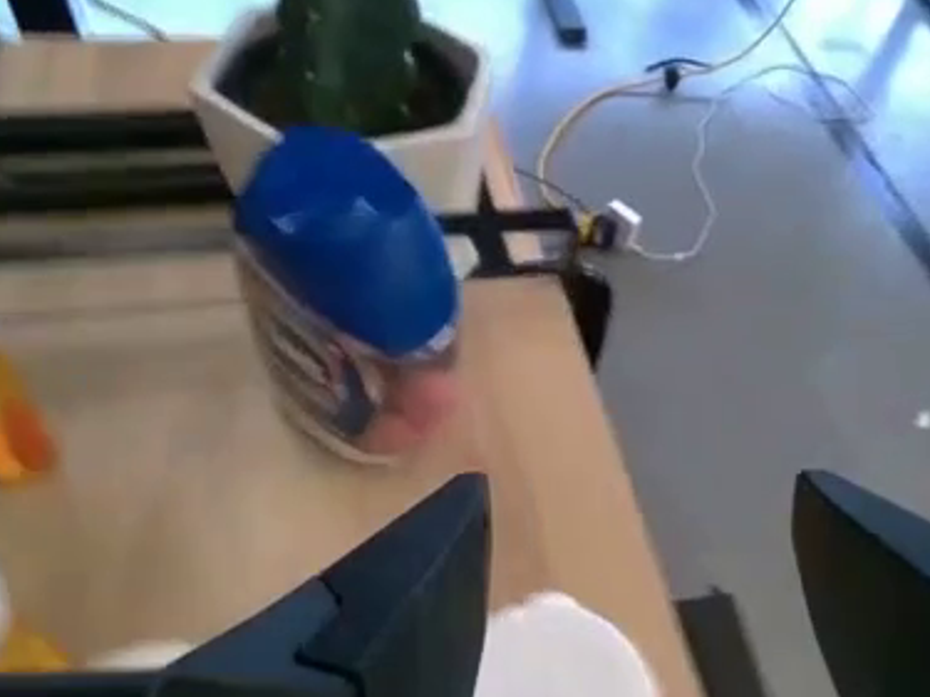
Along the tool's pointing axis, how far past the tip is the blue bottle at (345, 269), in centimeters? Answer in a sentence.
Along the gripper's pointing direction, the blue bottle at (345, 269) lies ahead of the fingertips by 9.0 centimeters.
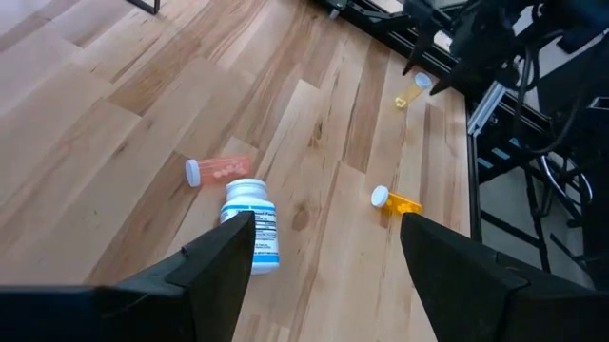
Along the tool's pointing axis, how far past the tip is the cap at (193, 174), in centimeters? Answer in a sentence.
Along the gripper's pointing direction, the cap at (193, 174) lies ahead of the fingertips by 17.5 centimeters.
